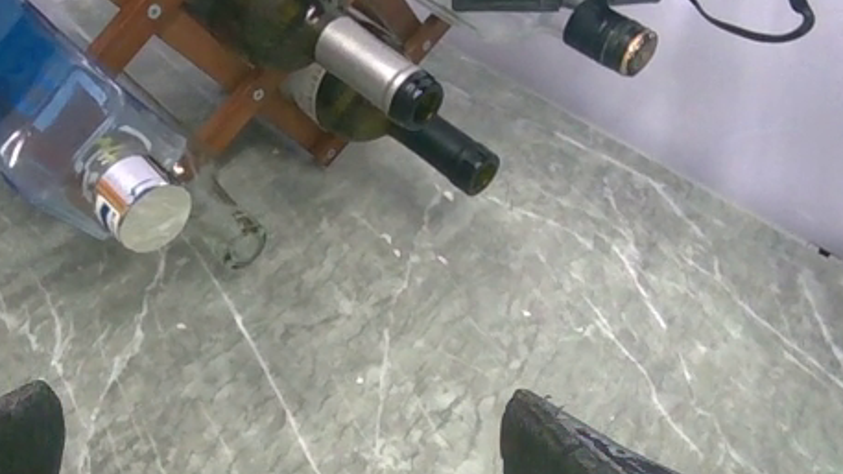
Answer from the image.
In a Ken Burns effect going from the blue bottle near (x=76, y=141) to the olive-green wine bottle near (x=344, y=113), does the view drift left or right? right
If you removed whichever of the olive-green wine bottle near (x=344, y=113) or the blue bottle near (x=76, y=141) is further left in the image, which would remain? the olive-green wine bottle
